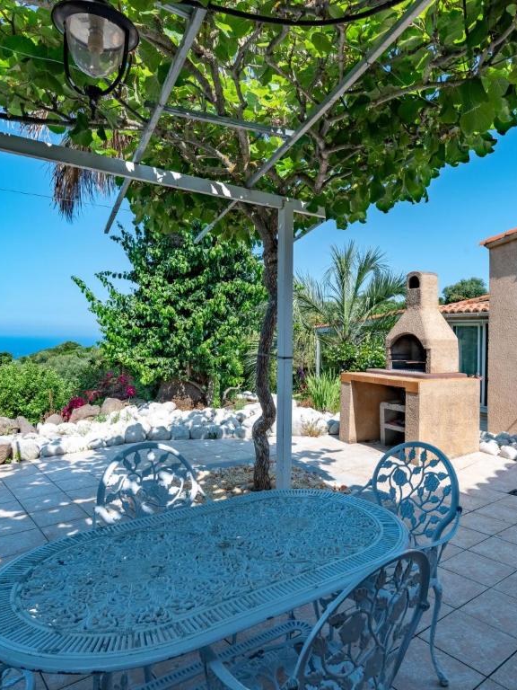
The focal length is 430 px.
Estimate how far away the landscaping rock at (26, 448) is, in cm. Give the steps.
Edge pixels: (14, 450), (41, 450)
True size ≈ 34.7 cm
Apparent size = 41 − 14 = 27 px
Distance from the camera = focal length × true size / apparent size = 430 × 34.7 / 27 = 552.6 cm
